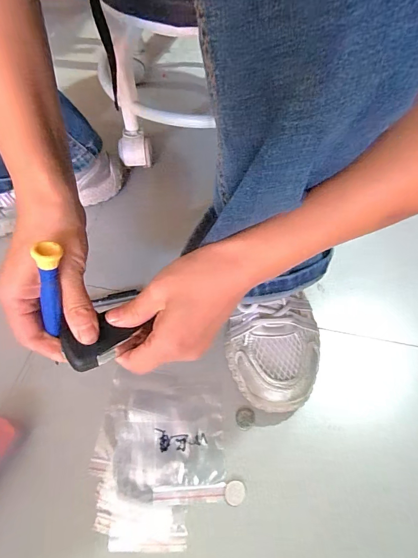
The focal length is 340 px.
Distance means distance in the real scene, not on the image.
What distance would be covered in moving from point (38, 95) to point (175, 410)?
301 mm

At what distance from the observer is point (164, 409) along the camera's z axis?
14.14 inches

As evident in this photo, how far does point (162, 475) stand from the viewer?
0.325 metres

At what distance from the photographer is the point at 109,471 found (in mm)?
327

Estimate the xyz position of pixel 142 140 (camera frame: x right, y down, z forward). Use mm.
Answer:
(-99, -207, 513)

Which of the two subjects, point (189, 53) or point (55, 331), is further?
point (189, 53)

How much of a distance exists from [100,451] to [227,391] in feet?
0.458

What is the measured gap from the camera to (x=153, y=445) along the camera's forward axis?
0.339 metres

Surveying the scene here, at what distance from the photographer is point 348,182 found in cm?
20.9

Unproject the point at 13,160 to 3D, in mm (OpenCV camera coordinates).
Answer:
(-131, -79, 230)

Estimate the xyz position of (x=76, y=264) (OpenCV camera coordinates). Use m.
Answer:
(-0.090, -0.010, 0.234)

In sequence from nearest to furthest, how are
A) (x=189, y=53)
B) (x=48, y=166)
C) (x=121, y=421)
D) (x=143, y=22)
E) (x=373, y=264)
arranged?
1. (x=48, y=166)
2. (x=121, y=421)
3. (x=143, y=22)
4. (x=373, y=264)
5. (x=189, y=53)

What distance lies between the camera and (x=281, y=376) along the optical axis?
33.0 centimetres

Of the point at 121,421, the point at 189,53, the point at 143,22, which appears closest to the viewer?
the point at 121,421

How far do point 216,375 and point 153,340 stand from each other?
6.69 inches

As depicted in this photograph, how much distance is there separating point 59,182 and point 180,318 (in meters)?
0.123

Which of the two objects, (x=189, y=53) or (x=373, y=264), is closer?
(x=373, y=264)

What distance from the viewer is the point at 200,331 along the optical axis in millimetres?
234

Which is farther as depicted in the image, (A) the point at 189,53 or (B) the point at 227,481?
(A) the point at 189,53

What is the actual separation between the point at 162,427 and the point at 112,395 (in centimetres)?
6.4

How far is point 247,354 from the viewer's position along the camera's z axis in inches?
13.45

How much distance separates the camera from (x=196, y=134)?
0.542 metres

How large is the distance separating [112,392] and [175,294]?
195 mm
